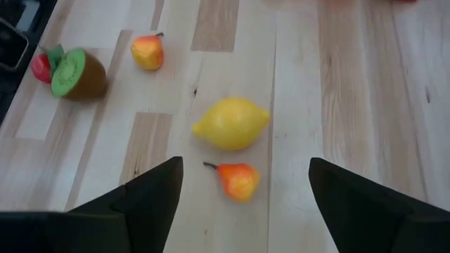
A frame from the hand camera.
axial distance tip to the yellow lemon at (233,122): 7.0 cm
